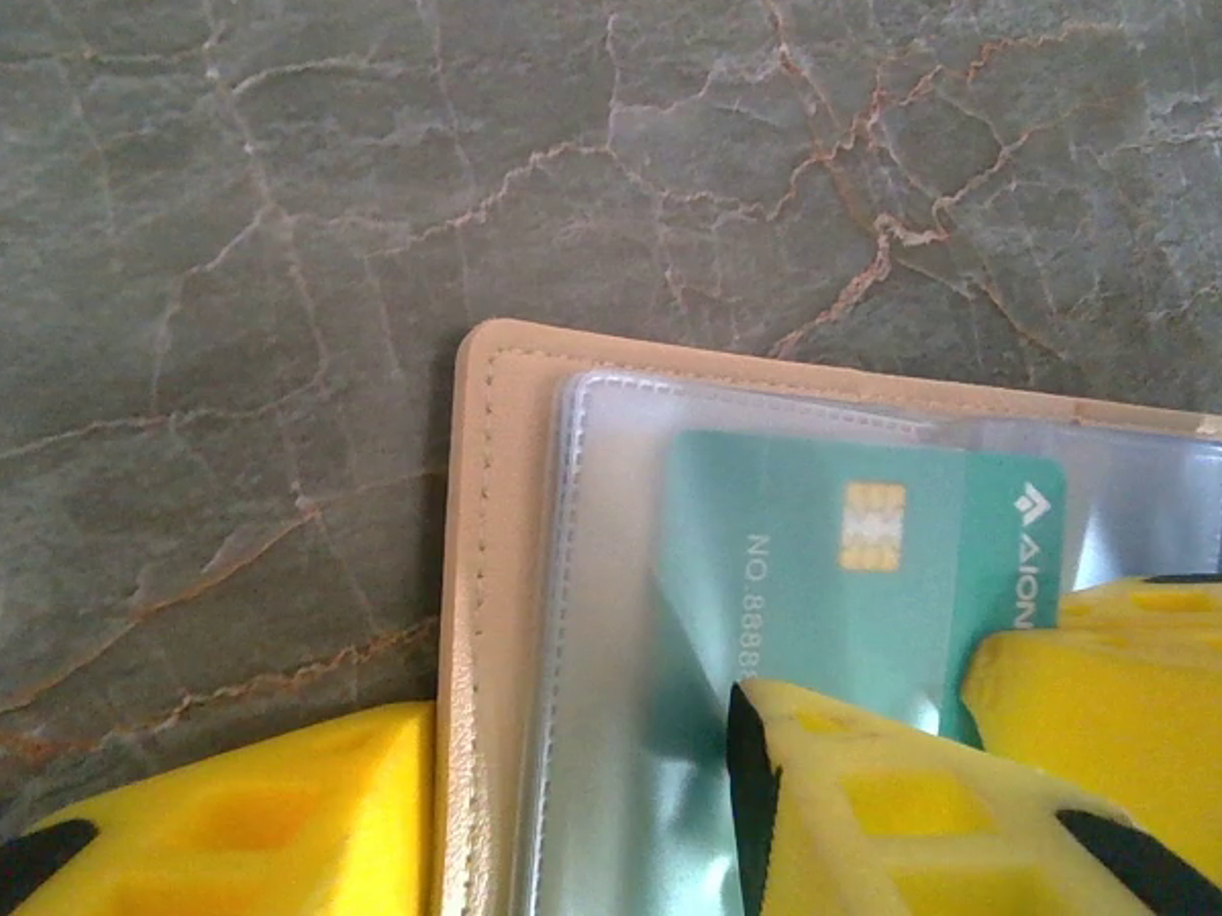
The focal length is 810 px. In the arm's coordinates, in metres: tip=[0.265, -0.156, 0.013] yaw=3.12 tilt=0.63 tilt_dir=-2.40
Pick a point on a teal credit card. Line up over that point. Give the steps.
Teal credit card: at (847, 570)
Going straight down, the gripper lands at: (592, 725)
Offset right in the image ~ 0.033 m
Offset up in the image ~ 0.016 m
Image right, in the arm's axes = (cos(yaw), sin(yaw)) = (cos(3.12), sin(3.12)) = (-1.000, 0.022)
Image up, in the arm's axes = (-sin(yaw), cos(yaw)) = (-0.022, -1.000)
Move = offset right * image right + offset up * image up = 0.033 * (-1.000, 0.022) + 0.016 * (-0.022, -1.000) = (-0.033, -0.015) m
Target = tip + move = (0.265, -0.156) + (-0.033, -0.015) = (0.232, -0.171) m
Distance to move = sqrt((-0.033)**2 + (-0.015)**2) = 0.036 m
Lined up before the move (within 0.02 m)? 0.036 >= 0.02, so no
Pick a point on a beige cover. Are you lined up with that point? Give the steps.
Beige cover: at (513, 370)
Going straight down, the gripper lands at: (592, 725)
Offset right in the image ~ -0.008 m
Offset up in the image ~ 0.041 m
Image right, in the arm's axes = (cos(yaw), sin(yaw)) = (cos(3.12), sin(3.12)) = (-1.000, 0.022)
Image up, in the arm's axes = (-sin(yaw), cos(yaw)) = (-0.022, -1.000)
Move = offset right * image right + offset up * image up = -0.008 * (-1.000, 0.022) + 0.041 * (-0.022, -1.000) = (0.007, -0.041) m
Target = tip + move = (0.265, -0.156) + (0.007, -0.041) = (0.272, -0.197) m
Distance to move = sqrt(0.007**2 + (-0.041)**2) = 0.042 m
Lined up (within 0.02 m)? 0.042 >= 0.02, so no
